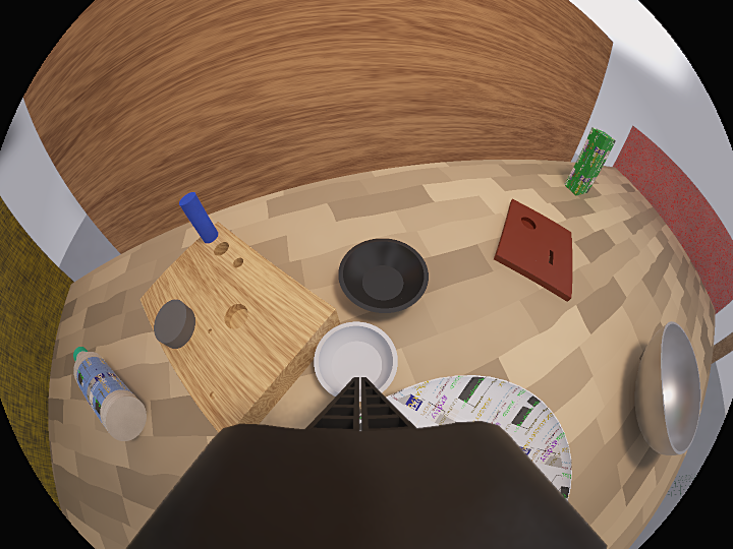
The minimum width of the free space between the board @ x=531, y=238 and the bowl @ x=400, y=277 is 101 mm.
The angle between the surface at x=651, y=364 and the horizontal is 80°.
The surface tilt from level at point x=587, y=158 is 90°.
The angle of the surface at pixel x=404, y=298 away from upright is 46°.
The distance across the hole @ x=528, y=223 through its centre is 26 mm.
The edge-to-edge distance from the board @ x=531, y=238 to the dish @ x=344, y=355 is 170 mm.
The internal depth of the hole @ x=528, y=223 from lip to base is 7 mm.
